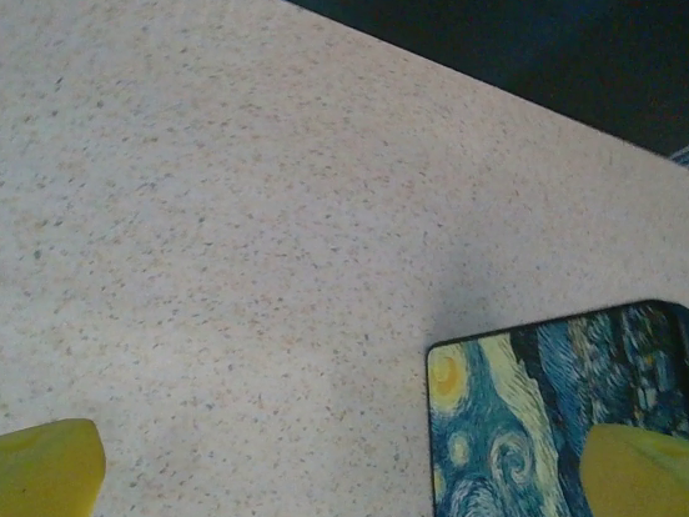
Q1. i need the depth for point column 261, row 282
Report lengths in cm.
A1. 32.1 cm.

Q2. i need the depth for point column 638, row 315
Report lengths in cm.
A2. 22.7 cm.

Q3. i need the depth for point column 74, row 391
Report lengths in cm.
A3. 25.5 cm.

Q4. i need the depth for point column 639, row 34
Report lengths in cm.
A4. 43.4 cm.

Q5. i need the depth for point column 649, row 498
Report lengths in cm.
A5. 7.4 cm.

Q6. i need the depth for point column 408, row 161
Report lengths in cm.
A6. 41.1 cm.

